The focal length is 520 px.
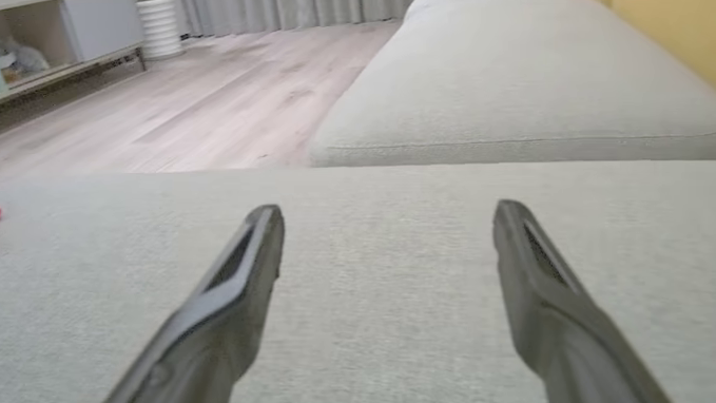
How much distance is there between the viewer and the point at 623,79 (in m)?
0.667

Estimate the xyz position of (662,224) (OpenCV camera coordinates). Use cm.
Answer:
(19.2, 1.5, 32.0)

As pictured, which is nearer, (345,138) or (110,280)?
(110,280)

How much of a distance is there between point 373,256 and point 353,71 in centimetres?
217.5

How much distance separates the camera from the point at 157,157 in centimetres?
170.6

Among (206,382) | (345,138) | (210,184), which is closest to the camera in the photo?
(206,382)

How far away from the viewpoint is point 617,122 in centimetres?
58.2

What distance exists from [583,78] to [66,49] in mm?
2647

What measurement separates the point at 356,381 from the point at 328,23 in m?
3.810

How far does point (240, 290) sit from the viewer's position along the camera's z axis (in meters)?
0.088

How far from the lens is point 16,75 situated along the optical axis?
242.6cm

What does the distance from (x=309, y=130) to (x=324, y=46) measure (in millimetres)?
1472

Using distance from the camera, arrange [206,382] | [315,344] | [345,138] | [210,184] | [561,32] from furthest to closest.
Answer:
1. [561,32]
2. [345,138]
3. [210,184]
4. [315,344]
5. [206,382]

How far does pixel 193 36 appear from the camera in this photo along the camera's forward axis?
158.85 inches

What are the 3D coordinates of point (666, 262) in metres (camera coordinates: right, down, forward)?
(0.174, 0.034, 0.285)

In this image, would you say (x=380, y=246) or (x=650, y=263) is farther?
(x=380, y=246)

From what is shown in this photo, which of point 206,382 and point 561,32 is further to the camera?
point 561,32

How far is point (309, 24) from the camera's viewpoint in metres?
3.824

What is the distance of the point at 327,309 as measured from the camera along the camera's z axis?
29.2 cm

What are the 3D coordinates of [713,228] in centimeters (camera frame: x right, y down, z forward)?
(21.9, 1.7, 30.9)

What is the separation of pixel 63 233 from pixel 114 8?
9.172 feet

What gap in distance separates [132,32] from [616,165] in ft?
10.101

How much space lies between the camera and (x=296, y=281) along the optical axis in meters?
0.318
